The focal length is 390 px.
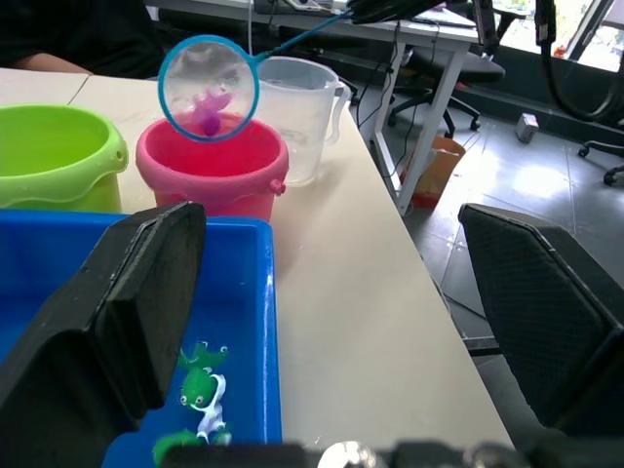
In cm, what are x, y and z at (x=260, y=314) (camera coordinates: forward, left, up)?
(19.2, 2.6, -4.1)

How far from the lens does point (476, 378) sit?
265 mm

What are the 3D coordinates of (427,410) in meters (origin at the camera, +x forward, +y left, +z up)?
(0.244, -0.074, -0.115)

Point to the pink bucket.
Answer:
(210, 166)

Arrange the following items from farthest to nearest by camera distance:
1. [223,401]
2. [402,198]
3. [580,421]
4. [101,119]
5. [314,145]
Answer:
[402,198] > [314,145] > [101,119] > [223,401] > [580,421]

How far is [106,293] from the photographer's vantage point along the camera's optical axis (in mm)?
58

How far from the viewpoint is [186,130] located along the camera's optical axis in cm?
26.8

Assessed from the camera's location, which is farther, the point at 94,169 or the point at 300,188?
the point at 300,188

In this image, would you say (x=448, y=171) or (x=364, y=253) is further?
(x=448, y=171)

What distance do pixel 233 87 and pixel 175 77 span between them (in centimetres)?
3.8

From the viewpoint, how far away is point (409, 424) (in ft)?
0.77

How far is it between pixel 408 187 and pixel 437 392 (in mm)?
1242

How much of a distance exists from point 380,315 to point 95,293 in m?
0.26

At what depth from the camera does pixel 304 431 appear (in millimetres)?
218

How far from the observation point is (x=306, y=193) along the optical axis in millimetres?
424

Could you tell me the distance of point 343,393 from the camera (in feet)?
0.80

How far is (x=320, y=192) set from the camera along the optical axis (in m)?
0.43

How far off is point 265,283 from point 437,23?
1138 mm
